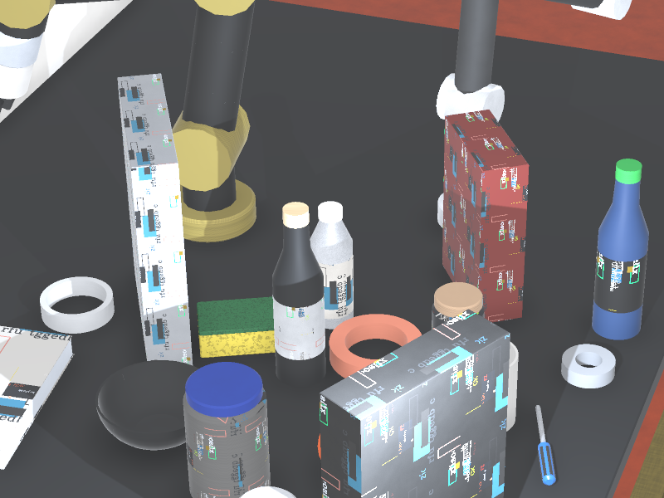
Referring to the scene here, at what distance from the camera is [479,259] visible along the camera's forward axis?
7.483 feet

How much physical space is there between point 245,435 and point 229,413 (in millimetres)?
34

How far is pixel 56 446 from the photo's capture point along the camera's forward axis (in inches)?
84.56

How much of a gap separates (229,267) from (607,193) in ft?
1.78

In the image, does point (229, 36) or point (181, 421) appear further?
point (229, 36)

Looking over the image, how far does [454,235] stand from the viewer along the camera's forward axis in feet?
7.78

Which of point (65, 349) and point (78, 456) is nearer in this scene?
point (78, 456)

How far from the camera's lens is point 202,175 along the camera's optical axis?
96.63 inches

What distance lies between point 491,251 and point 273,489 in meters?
0.52

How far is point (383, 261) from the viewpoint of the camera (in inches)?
96.74

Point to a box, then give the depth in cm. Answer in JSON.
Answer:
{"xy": [485, 212], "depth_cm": 224.4}

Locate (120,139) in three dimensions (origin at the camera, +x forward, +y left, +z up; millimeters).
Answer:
(2740, 308, 159)

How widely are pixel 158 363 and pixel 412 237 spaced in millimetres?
463

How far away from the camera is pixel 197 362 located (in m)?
2.28

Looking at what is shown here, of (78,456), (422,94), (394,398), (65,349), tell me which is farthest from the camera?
(422,94)

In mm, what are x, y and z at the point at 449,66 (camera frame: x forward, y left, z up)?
(2915, -182, 283)

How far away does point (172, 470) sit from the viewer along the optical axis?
210.8 centimetres

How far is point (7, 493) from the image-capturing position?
2.08 meters
